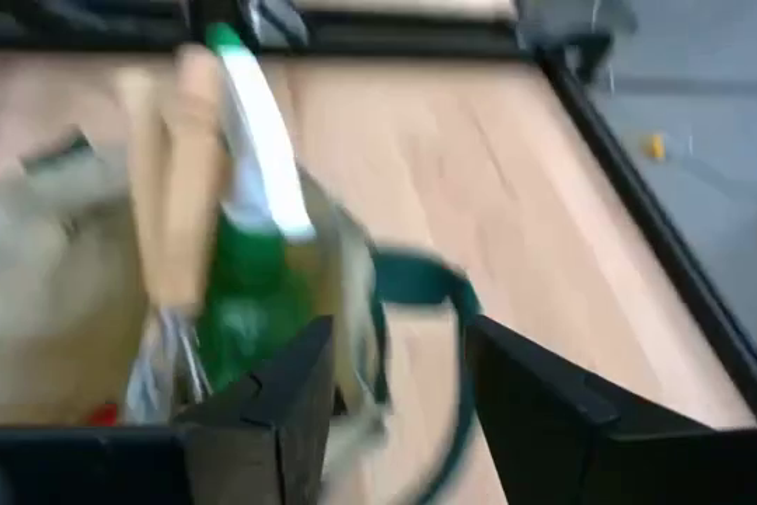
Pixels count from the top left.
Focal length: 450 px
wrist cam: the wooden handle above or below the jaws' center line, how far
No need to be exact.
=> 21 millimetres up in the wrist view.
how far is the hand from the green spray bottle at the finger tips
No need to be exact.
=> 93 millimetres, roughly.
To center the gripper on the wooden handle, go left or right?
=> Left, no doubt.
